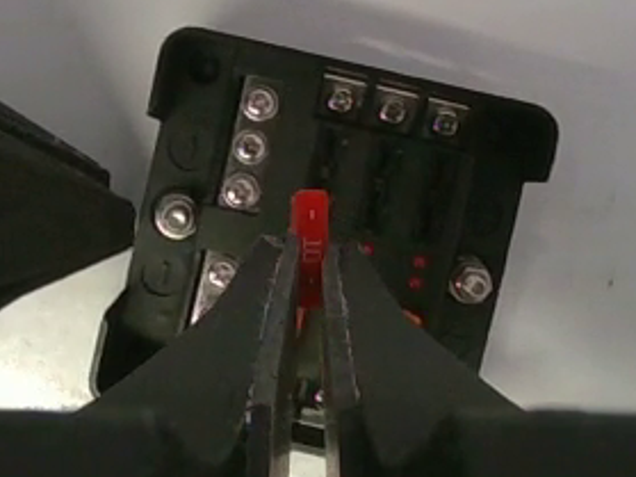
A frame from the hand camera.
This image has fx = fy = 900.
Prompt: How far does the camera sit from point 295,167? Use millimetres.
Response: About 196 mm

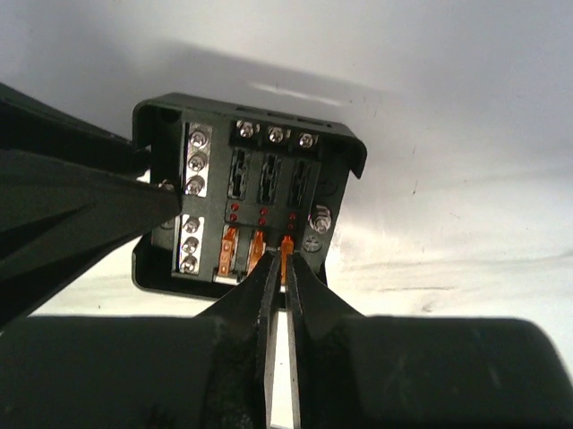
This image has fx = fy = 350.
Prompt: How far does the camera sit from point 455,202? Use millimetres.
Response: About 174 mm

